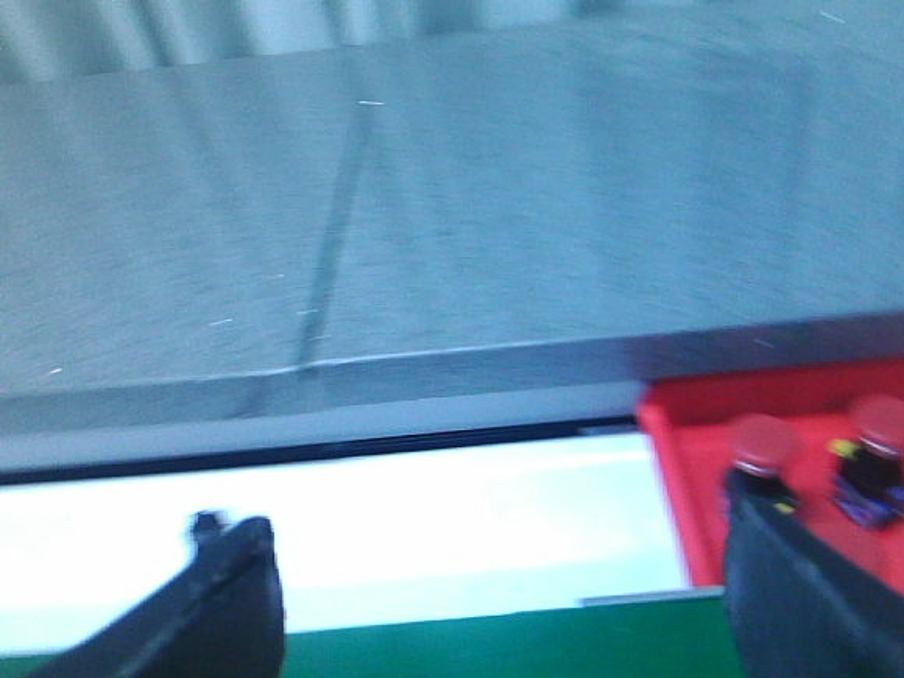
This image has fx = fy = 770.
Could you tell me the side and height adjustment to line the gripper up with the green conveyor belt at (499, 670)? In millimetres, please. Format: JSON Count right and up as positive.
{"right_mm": -2, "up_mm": -179}

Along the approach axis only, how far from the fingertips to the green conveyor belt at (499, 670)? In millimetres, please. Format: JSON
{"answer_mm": 173}

